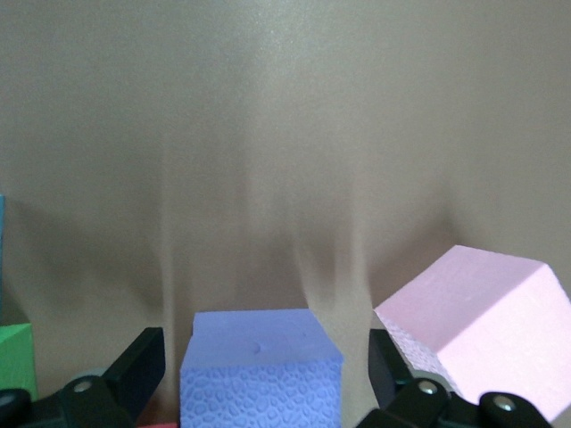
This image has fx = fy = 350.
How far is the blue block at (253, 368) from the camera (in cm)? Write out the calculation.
Physical span ≈ 5.6 cm
Edge pixels: (181, 368), (341, 368)
Span in the image = 341 - 181 = 160 px
Depth = focal length · physical span / span in the image = 350 · 5.6 / 160 = 12.2 cm
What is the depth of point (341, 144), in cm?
18.5
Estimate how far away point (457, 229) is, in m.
0.199
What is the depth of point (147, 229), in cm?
17.0
